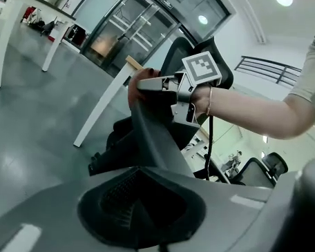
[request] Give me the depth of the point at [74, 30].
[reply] I'd estimate 5.7 ft.
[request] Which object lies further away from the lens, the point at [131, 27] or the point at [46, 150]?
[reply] It's the point at [131, 27].
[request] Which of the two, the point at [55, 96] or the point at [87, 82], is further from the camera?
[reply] The more distant is the point at [87, 82].
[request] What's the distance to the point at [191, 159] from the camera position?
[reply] 11.4 ft from the camera.
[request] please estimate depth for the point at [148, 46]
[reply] The depth is 8.0 ft.
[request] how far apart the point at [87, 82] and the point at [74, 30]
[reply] approx 7.9 ft
